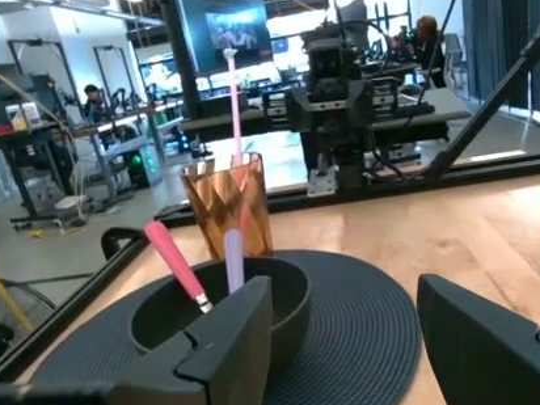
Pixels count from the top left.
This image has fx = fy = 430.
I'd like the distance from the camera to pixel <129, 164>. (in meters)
It's 5.065 m away.
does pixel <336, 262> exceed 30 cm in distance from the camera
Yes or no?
yes
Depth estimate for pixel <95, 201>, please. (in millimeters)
It's roughly 4565 mm from the lens.
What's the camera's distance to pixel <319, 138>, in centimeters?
Estimated at 71.5 cm.
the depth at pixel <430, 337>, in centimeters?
Somewhere near 9.4 cm.
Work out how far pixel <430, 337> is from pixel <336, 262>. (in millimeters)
My estimate is 426 mm.
